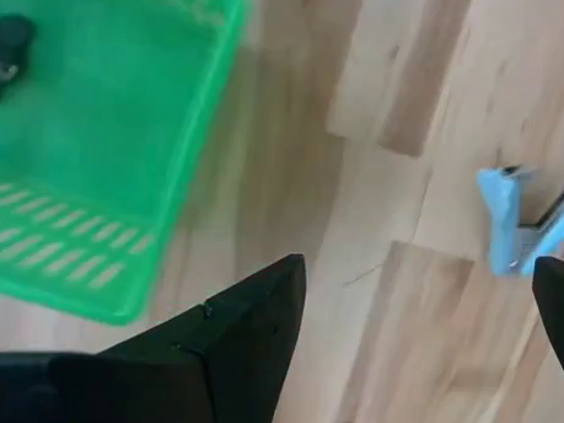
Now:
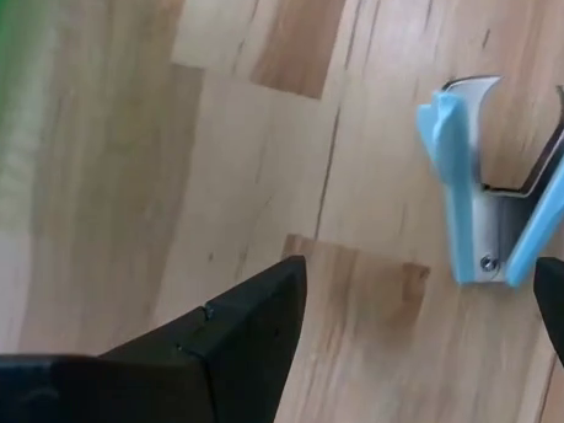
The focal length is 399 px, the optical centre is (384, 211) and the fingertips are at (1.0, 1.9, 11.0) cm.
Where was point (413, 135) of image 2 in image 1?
[475, 186]
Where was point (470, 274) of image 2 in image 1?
[500, 271]
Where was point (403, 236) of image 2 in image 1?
[461, 243]
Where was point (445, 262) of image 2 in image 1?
[484, 259]
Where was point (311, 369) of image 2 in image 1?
[396, 323]
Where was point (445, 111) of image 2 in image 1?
[505, 193]
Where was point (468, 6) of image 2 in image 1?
[515, 107]
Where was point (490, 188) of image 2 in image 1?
[520, 226]
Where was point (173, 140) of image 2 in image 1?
[325, 181]
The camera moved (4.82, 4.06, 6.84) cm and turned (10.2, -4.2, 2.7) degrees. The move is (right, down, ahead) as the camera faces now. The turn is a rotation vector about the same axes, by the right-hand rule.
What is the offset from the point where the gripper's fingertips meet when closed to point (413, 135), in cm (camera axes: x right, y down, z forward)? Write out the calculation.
Match in image 1: (475, 186)
Lens distortion: small
Without the rotation = (475, 186) rotated by (-10.2, 4.2, -2.7) degrees = (507, 252)
Disparity in y = 252 - 135 = 117 px
Pixels from centre = 252 - 211 = 41 px
Depth = (focal length * move down - pixels from centre * move ahead) / disparity = (399 * 4.06 - 41 * 6.84) / 117 = (1619.94 - 280.44) / 117 = 1339.5 / 117 = 11.4 cm
Right of the camera = (x - centre x) * depth / focal length = (413 - 384) * 11.4 / 399 = 0.8 cm
Down from the camera = (y - centre y) * depth / focal length = (135 - 211) * 11.4 / 399 = -2.2 cm
Offset = (right, down, depth) - fingertips = (0.8, -2.2, 11.4) - (1.0, 1.9, 11.0) = (-0.2, -4.1, 0.4) cm
Would closing now pinch that exact spot? no
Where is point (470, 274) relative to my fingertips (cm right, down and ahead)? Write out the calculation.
Match in image 1: (500, 271)
Lens distortion: small
Without the rotation = (500, 271) rotated by (-10.2, 4.2, -2.7) degrees = (543, 342)
Disparity in x = 543 - 470 = 73 px
Pixels from centre = 543 - 384 = 159 px
Depth = (focal length * move right - pixels from centre * move ahead) / disparity = (399 * 4.82 - 159 * 6.84) / 73 = (1923.18 - 1087.56) / 73 = 835.62 / 73 = 11.4 cm
Right of the camera = (x - centre x) * depth / focal length = (470 - 384) * 11.4 / 399 = 2.5 cm
Down from the camera = (y - centre y) * depth / focal length = (274 - 211) * 11.4 / 399 = 1.8 cm
Offset = (right, down, depth) - fingertips = (2.5, 1.8, 11.4) - (1.0, 1.9, 11.0) = (1.5, -0.1, 0.4) cm
Would closing now pinch that exact spot? yes
